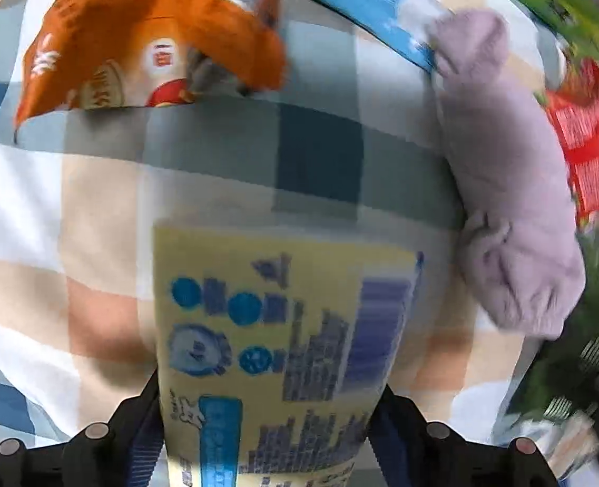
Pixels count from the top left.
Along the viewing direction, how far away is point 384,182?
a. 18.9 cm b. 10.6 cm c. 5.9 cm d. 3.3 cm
b.
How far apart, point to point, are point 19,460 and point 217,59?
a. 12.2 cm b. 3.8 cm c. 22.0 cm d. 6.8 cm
a.
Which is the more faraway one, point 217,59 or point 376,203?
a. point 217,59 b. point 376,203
b.
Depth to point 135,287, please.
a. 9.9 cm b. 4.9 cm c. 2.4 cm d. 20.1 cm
a.
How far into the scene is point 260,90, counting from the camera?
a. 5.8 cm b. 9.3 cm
b.
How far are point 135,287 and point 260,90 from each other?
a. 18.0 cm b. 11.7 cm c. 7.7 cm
c.
